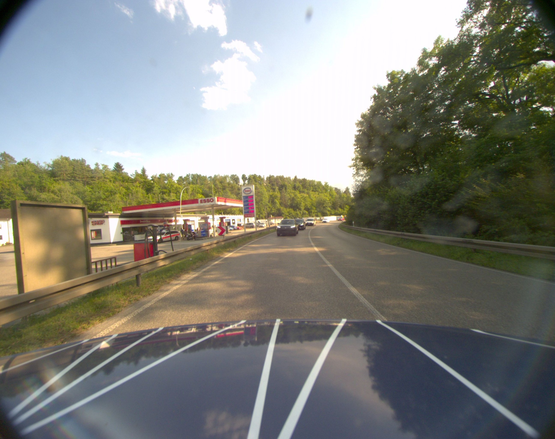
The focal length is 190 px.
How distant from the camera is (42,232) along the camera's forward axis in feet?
12.5

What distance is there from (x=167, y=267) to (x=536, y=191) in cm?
1314

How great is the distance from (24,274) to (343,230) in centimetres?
2624

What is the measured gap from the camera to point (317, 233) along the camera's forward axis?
22575mm

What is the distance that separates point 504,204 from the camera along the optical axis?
837cm

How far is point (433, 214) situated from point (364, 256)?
239 inches

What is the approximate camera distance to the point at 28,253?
3.56m

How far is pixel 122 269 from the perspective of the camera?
998 cm

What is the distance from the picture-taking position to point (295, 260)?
7.84m

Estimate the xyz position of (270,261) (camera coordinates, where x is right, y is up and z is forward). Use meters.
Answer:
(-0.31, -1.61, 7.90)

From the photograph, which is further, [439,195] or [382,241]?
[382,241]

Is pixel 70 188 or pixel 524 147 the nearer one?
pixel 524 147

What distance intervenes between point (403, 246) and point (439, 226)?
456 cm

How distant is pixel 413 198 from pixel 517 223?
455cm

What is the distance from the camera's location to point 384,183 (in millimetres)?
24100

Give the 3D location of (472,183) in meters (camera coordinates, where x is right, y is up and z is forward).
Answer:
(10.28, 2.02, 10.35)

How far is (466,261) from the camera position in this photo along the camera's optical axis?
6.65 m

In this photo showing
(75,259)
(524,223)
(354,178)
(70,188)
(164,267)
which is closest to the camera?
(75,259)

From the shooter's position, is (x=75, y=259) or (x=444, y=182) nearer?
(x=75, y=259)

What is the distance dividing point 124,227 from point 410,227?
115 feet

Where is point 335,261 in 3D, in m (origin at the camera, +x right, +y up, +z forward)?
(2.20, -1.53, 7.50)

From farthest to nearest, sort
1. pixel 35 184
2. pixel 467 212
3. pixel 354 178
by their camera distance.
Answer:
pixel 35 184 > pixel 354 178 > pixel 467 212

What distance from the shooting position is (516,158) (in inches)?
413
